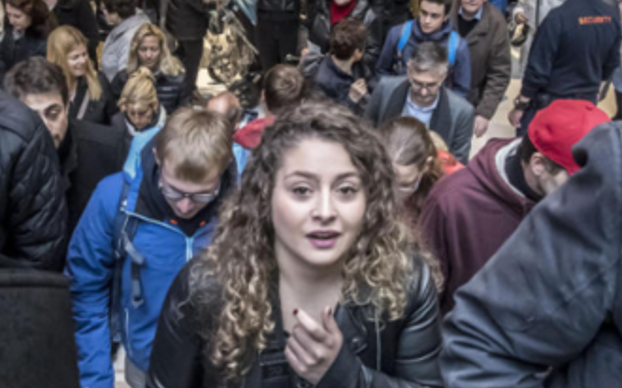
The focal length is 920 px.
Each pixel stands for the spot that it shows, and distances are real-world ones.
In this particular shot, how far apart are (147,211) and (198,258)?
96 cm

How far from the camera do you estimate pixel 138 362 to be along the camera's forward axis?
334 cm

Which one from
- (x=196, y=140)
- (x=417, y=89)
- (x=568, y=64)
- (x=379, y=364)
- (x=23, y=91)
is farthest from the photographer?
(x=568, y=64)

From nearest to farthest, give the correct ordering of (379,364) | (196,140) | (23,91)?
(379,364), (196,140), (23,91)

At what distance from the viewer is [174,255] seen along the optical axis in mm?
3166

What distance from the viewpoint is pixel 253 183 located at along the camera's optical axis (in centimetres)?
237

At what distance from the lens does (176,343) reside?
2.18 metres

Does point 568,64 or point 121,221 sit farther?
point 568,64

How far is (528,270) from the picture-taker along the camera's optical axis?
1394mm

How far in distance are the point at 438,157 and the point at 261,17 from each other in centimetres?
415

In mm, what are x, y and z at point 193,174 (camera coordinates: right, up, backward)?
(-392, 66, -3029)

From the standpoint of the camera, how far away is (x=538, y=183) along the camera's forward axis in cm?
306

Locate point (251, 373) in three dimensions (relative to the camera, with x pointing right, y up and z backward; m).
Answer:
(-0.14, -0.42, -2.18)

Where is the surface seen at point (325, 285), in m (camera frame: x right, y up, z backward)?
(0.03, -0.22, -2.28)

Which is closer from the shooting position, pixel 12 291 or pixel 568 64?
pixel 12 291

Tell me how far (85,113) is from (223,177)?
2045 millimetres

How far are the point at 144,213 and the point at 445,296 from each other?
111 cm

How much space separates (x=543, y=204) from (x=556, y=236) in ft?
0.20

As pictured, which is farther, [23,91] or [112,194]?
[23,91]

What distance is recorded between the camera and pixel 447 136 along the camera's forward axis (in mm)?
5131

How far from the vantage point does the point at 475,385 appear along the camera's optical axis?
1.44 meters

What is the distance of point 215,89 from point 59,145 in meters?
4.20

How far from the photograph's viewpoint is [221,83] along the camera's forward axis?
7.54 metres
